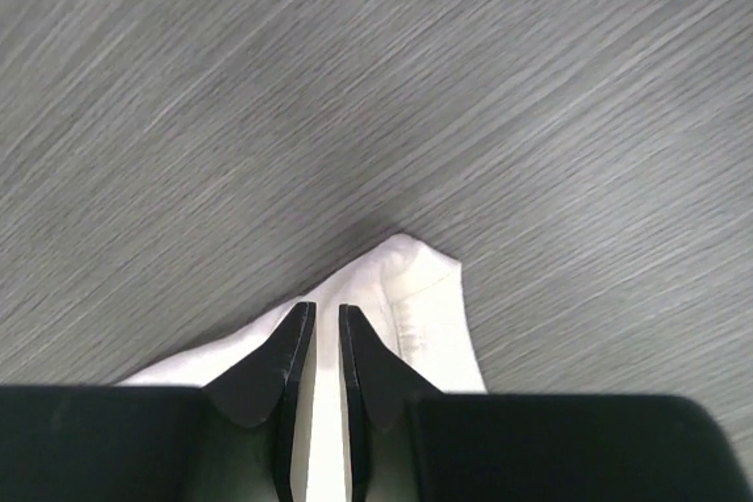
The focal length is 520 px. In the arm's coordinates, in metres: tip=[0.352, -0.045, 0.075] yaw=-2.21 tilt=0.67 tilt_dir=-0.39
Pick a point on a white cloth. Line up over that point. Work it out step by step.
White cloth: pixel (404, 284)
Where the gripper would land: (354, 269)
Gap right in the picture: about 0.020 m
Gap up in the picture: about -0.005 m
Picture right, in the arm's axes = (cos(yaw), sin(yaw)) = (cos(-2.21), sin(-2.21)) = (-0.597, -0.803)
Picture up, in the arm's axes = (-sin(yaw), cos(yaw)) = (0.803, -0.597)
Move = gap right * picture right + gap up * picture up = 0.020 * (-0.597, -0.803) + (-0.005) * (0.803, -0.597) = (-0.016, -0.013) m
Goal = tip + move = (0.352, -0.045) + (-0.016, -0.013) = (0.336, -0.058) m
Distance to move = sqrt((-0.016)^2 + (-0.013)^2) = 0.021 m
Lined up before the move (within 0.02 m)? 0.021 >= 0.02, so no
